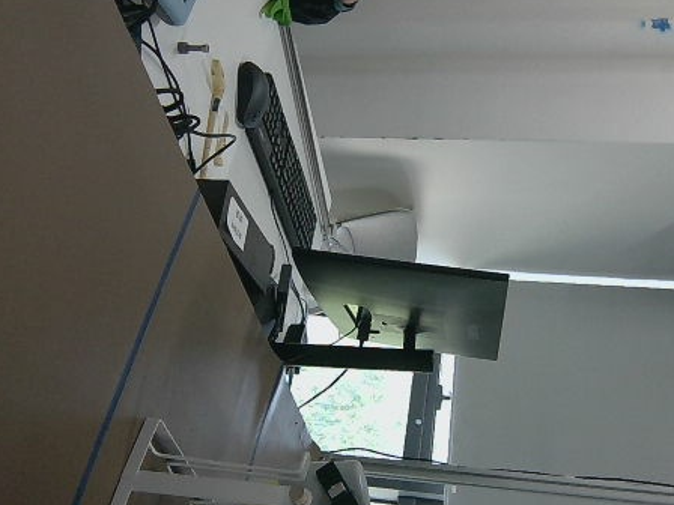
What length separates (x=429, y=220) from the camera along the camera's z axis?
271.4 centimetres

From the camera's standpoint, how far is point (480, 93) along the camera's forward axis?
7.966ft

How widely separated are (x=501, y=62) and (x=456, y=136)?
14.01 inches

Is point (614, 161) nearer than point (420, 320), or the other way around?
point (420, 320)

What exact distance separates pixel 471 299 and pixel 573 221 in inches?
66.12

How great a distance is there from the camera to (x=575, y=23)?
233.3 centimetres

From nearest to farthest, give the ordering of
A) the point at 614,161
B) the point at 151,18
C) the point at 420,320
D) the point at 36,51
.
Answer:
1. the point at 36,51
2. the point at 151,18
3. the point at 420,320
4. the point at 614,161

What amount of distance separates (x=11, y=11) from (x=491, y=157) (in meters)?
2.044

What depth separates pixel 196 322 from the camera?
0.789 m

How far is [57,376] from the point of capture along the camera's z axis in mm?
544

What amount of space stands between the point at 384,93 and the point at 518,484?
1584 millimetres

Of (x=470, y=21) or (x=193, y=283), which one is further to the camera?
(x=470, y=21)

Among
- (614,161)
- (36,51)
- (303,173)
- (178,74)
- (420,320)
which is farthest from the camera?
(614,161)

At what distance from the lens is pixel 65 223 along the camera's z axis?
21.53 inches

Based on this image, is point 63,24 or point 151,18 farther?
point 151,18

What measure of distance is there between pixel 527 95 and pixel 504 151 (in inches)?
8.50

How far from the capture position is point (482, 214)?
2627mm

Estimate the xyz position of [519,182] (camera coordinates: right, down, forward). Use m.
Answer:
(0.642, -0.245, 2.456)

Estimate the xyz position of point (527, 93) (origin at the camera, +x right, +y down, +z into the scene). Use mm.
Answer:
(648, -540, 2394)

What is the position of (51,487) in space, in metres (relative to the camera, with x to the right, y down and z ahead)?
(-0.221, 0.183, 0.539)

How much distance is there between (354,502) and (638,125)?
1.979 metres

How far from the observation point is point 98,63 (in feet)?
1.913

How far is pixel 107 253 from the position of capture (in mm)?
605
